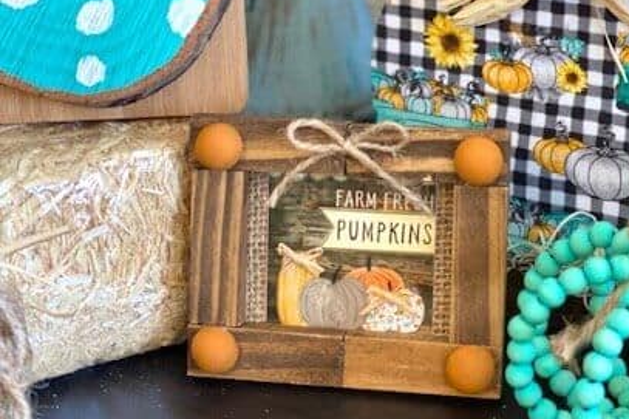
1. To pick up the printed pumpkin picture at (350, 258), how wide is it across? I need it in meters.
0.056 meters, roughly.
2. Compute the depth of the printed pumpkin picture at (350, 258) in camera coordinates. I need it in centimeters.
67.4 centimeters from the camera.
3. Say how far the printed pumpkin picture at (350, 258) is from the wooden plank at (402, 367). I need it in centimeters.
approx 4.0 centimeters
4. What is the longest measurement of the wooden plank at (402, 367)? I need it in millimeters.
My estimate is 51 millimeters.
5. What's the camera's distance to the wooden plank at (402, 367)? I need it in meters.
The camera is 0.669 meters from the wooden plank at (402, 367).
